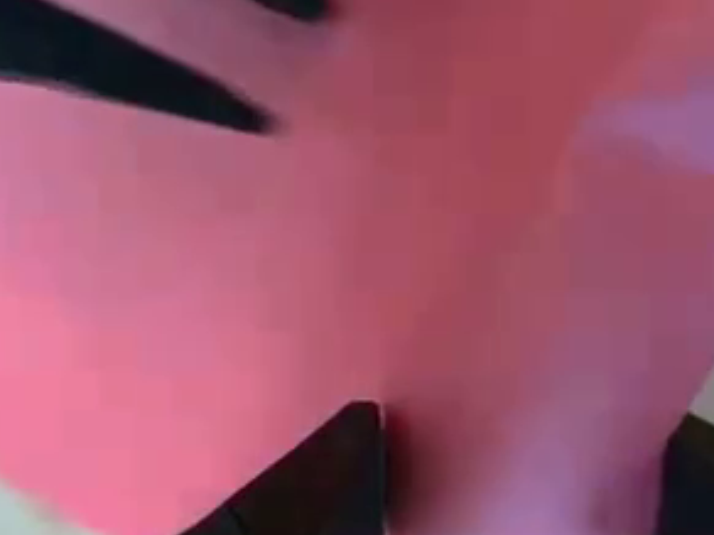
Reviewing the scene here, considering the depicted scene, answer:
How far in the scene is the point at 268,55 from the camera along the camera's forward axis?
0.14 m

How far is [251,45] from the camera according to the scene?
0.456 feet

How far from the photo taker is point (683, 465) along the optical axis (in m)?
0.09

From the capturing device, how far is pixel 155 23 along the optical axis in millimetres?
150

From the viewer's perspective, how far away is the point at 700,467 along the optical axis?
0.08 m

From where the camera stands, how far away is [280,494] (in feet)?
0.25
